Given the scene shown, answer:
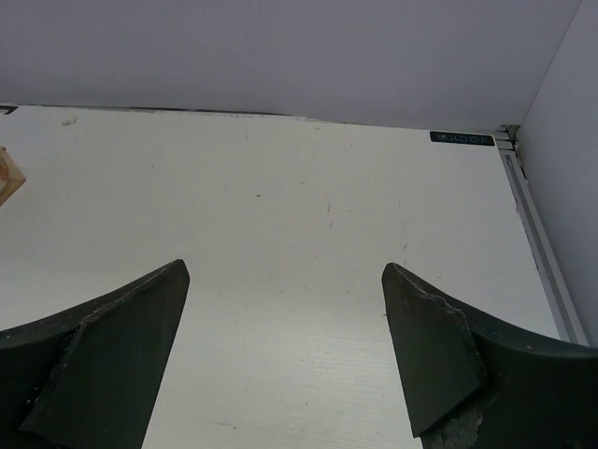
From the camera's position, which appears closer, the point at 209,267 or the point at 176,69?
the point at 209,267

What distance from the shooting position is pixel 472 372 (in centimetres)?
7.5

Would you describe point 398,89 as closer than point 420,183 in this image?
No

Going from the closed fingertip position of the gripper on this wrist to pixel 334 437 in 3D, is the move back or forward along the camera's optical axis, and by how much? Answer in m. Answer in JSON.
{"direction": "forward", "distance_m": 0.194}

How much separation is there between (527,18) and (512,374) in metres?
0.680

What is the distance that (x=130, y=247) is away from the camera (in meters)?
0.512

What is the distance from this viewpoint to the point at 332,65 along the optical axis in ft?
2.166

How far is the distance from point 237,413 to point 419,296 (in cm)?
31.6

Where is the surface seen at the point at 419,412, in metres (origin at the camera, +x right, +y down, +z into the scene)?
(0.035, 0.054, 0.107)

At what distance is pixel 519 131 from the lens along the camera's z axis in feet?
2.237

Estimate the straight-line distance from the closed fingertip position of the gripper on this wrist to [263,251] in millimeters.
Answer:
351

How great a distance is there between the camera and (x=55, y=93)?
2.625 feet

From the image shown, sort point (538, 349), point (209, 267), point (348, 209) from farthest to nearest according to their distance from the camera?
point (348, 209)
point (209, 267)
point (538, 349)

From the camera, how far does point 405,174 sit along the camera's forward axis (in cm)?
59.3

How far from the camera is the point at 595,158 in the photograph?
0.457 metres

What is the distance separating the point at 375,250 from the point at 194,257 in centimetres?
24.3

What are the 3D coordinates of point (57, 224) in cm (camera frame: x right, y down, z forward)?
(-36.5, -0.8, 54.7)

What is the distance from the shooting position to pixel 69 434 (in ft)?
0.249

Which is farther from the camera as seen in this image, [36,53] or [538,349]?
[36,53]

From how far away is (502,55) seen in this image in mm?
599

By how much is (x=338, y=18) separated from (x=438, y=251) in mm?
411

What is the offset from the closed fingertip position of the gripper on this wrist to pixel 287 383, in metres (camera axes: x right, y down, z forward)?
(-0.006, 0.142, 0.230)

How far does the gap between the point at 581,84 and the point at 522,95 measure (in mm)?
144

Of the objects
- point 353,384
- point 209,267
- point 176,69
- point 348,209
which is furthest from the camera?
point 176,69

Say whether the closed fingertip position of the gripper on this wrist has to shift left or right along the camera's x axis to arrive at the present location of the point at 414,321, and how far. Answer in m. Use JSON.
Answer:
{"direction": "right", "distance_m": 0.042}

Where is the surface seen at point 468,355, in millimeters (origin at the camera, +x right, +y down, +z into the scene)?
(36, 27, 77)

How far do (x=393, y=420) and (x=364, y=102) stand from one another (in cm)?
55.6
